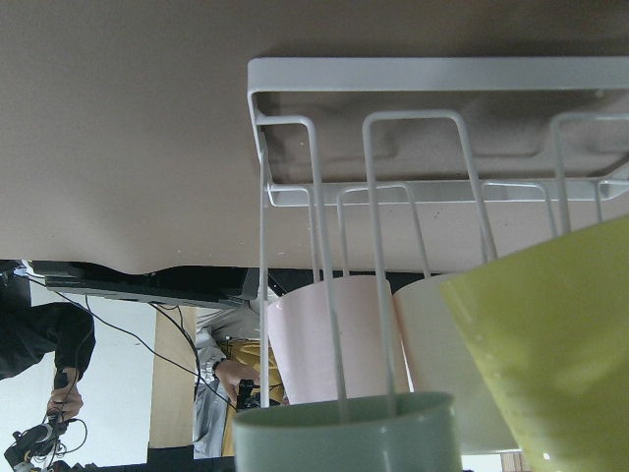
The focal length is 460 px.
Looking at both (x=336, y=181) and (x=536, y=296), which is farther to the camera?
(x=336, y=181)

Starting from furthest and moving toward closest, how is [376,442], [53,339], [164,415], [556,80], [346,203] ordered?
[53,339]
[164,415]
[346,203]
[556,80]
[376,442]

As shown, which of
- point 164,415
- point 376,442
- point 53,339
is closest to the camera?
point 376,442

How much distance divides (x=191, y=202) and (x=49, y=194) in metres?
0.093

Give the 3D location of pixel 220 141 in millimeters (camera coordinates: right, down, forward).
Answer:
(-51, -53, 247)

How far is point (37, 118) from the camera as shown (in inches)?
8.53

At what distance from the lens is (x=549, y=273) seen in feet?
0.443

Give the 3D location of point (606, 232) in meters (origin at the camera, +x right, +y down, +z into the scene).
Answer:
(0.081, -0.002, 0.127)

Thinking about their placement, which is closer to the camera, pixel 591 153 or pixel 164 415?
pixel 591 153

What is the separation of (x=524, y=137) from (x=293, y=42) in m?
0.145

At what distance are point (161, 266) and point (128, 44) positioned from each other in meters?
0.413

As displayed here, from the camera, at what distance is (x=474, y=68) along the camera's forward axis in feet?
0.592

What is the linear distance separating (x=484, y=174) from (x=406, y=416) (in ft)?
0.688

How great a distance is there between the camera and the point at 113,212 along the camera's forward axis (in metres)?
0.355

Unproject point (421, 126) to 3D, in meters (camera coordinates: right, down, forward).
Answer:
(0.054, -0.058, 0.235)

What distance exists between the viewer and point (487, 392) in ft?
0.634

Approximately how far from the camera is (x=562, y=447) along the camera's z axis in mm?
138

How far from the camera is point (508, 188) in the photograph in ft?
0.999

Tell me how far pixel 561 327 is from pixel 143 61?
17.6cm

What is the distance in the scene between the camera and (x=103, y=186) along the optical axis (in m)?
0.302

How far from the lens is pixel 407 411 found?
6.52 inches

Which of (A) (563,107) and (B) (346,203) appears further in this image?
(B) (346,203)

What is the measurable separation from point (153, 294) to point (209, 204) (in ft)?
0.989
